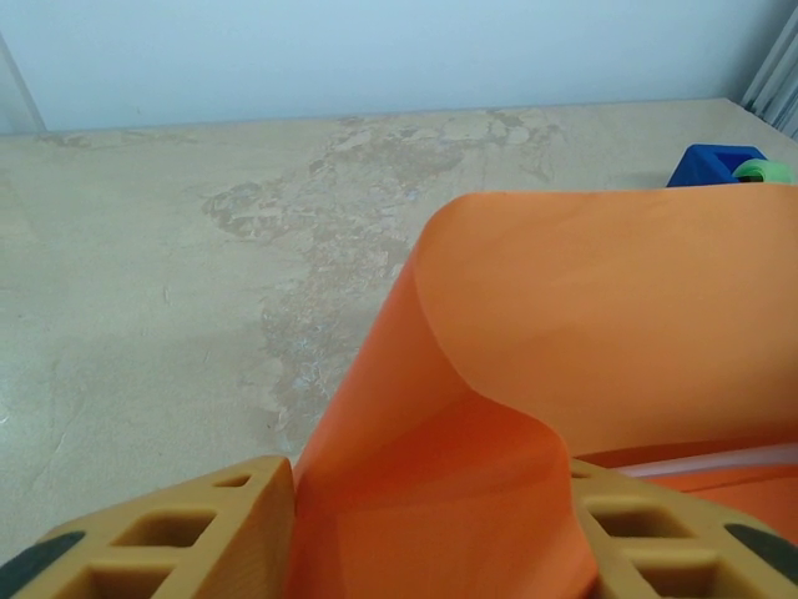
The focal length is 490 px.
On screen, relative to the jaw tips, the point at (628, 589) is lower.
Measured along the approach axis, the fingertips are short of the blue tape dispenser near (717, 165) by 31.1 centimeters.
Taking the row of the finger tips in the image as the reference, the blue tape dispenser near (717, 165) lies above it.
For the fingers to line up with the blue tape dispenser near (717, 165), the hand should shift 24.7 centimeters to the right.
